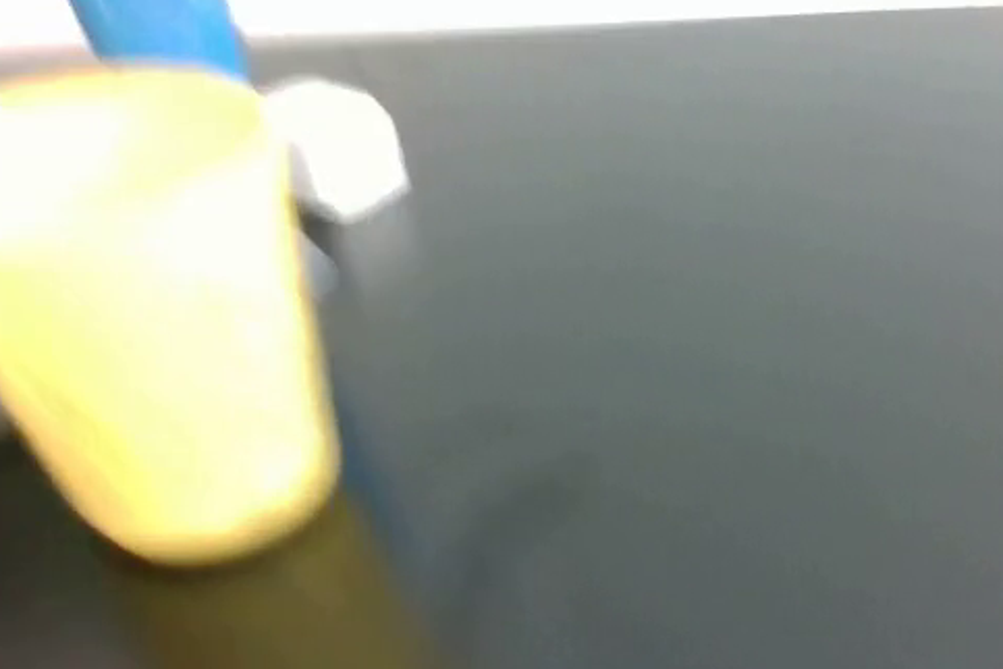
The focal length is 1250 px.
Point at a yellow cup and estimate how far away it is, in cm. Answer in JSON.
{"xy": [142, 325], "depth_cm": 24.3}
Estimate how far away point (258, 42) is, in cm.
54.7
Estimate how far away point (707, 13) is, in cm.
53.7
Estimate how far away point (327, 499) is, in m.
0.293
